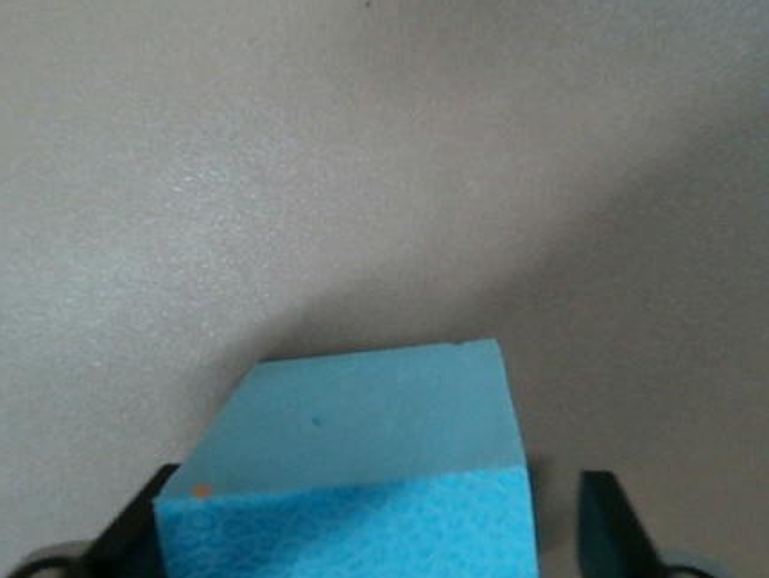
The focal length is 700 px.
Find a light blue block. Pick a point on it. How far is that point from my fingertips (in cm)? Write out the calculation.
Where the fingertips would meet: pixel (388, 509), depth ≈ 16.4 cm
Light blue block: pixel (361, 535), depth ≈ 10.7 cm
Ahead = object depth - fingertip depth = 10.7 - 16.4 = -5.7 cm
Right of the fingertips ≈ -0.1 cm
Down from the fingertips ≈ -1.7 cm
Total distance = √(ahead² + right² + down²) = √((-5.7)² + (-0.1)² + (-1.7)²) = 5.9 cm
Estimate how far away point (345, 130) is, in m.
0.157
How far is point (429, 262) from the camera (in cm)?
16.2
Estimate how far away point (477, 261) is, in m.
0.162
